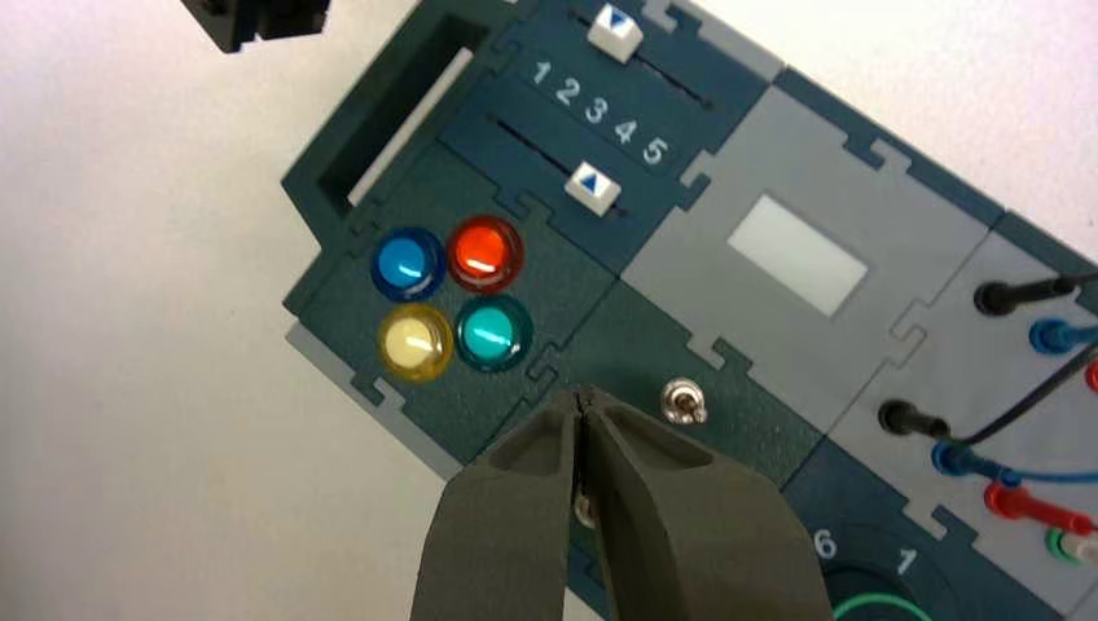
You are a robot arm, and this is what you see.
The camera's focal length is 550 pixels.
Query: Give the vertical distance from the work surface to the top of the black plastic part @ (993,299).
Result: Around 12.0 cm
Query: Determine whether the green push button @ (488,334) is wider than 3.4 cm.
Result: No
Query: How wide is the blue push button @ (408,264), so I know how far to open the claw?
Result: Around 2.9 cm
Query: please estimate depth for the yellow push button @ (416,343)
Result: Around 22.8 cm
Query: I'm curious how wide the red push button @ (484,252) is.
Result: Around 3.1 cm
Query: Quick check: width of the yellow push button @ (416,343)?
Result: Around 3.0 cm
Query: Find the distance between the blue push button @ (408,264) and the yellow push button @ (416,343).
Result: Around 3.3 cm
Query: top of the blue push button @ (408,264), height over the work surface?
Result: Around 9.4 cm
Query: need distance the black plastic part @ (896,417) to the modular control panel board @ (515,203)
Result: Around 16.9 cm
